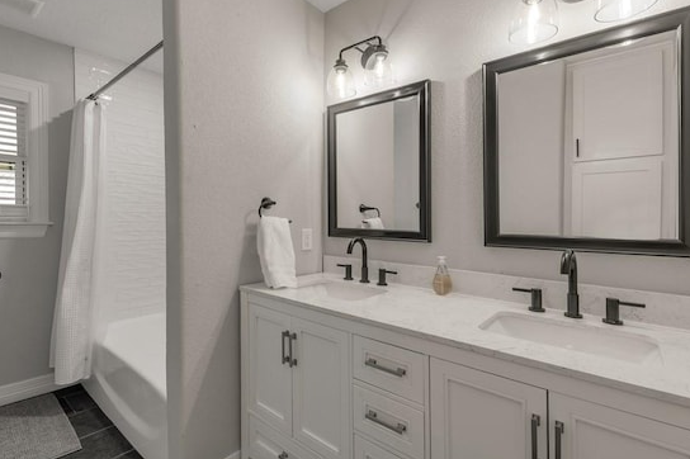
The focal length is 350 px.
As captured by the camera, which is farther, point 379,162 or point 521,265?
point 379,162

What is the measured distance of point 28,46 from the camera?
2341 millimetres

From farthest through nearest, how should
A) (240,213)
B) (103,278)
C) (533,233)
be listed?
(103,278), (240,213), (533,233)

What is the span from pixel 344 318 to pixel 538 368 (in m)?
0.64

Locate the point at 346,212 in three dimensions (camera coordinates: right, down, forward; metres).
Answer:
(0.01, -0.10, 2.04)

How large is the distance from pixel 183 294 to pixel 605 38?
1903 millimetres

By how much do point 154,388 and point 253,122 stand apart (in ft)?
4.60

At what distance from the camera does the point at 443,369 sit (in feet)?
3.44

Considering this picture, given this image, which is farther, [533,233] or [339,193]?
[339,193]

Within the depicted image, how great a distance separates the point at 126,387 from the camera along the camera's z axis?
6.36 feet

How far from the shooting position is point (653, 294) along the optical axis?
1.18 meters

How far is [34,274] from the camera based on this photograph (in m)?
2.40

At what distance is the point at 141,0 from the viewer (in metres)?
2.00

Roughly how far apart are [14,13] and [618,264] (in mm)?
3479

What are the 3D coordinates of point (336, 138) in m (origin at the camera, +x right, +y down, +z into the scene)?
(-0.05, -0.55, 2.07)

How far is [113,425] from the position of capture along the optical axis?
209cm

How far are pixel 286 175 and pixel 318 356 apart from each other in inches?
39.4

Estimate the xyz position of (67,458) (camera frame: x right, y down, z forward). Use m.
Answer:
(-1.44, 1.18, 1.80)

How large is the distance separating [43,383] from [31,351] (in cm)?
24

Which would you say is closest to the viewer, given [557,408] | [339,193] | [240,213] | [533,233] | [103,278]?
[557,408]

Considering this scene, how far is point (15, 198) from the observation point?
2.34 meters

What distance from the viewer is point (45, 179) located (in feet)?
7.97

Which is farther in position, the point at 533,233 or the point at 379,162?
the point at 379,162
